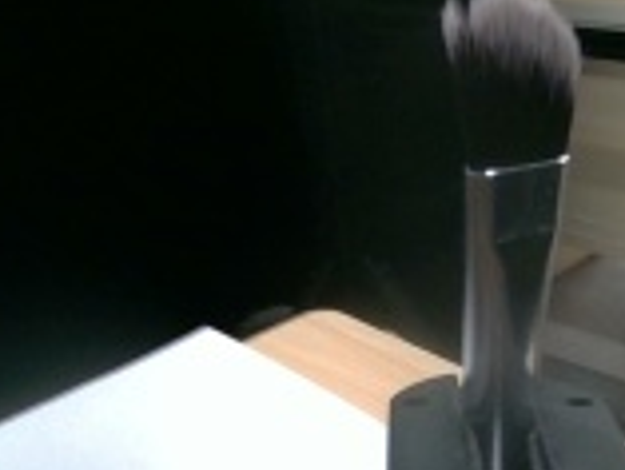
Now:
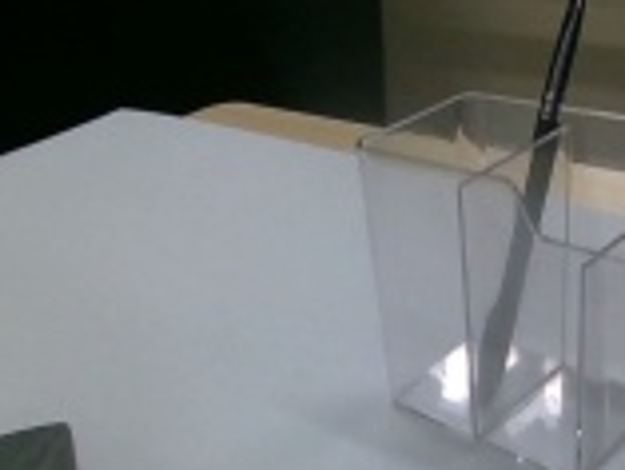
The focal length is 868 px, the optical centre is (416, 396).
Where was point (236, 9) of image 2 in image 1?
[356, 150]
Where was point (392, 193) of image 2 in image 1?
out of view
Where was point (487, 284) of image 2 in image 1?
out of view
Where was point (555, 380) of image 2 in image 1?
out of view
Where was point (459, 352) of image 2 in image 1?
out of view
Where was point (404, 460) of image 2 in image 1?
out of view
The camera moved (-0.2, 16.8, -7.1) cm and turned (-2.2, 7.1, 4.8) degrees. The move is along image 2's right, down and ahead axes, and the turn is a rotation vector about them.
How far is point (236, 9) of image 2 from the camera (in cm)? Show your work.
Match in image 1: (356, 150)
Lens distortion: small
Corrected for the turn = (356, 150) rotated by (2.2, -7.1, -4.8) degrees = (223, 119)
Disparity in y = 119 - 9 = 110 px
Pixels from centre = 119 - 396 = -277 px
Depth = (focal length * move down - pixels from centre * move ahead) / disparity = (868 * 16.8 - (-277) * (-7.1)) / 110 = (14582.4 - 1966.7) / 110 = 12615.7 / 110 = 114.7 cm
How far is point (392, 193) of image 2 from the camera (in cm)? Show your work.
Match in image 1: out of view, so can't triangulate
Estimated depth: about 26.7 cm
